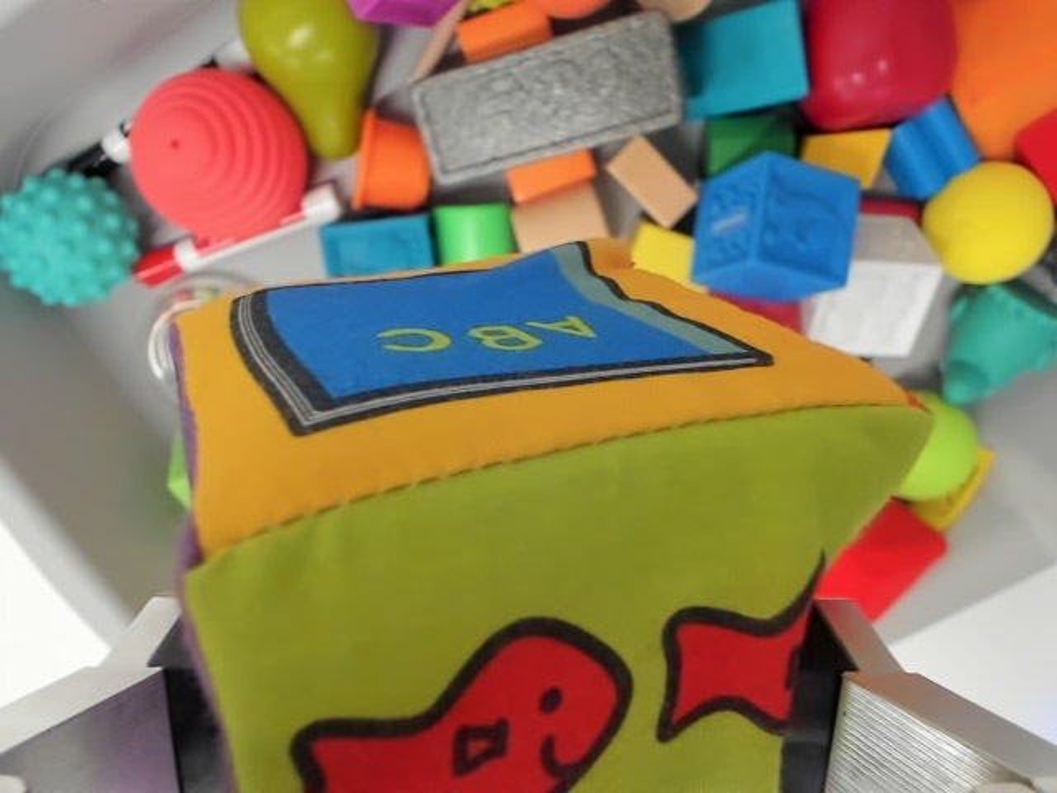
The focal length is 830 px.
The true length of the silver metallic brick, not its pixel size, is 12.5 cm.
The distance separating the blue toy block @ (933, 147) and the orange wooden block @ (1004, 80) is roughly 4.2 cm.
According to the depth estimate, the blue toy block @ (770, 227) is 38.7 cm from the camera.
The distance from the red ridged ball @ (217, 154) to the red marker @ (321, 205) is 6.9 cm.
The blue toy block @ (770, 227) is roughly 7.6 cm across.
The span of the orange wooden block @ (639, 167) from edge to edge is 2.3 cm.
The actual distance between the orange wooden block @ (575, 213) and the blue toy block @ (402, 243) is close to 9.2 cm.
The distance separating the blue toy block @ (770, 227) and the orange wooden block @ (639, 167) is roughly 7.6 cm.
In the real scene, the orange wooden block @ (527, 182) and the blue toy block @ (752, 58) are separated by 12.5 cm, point to point.
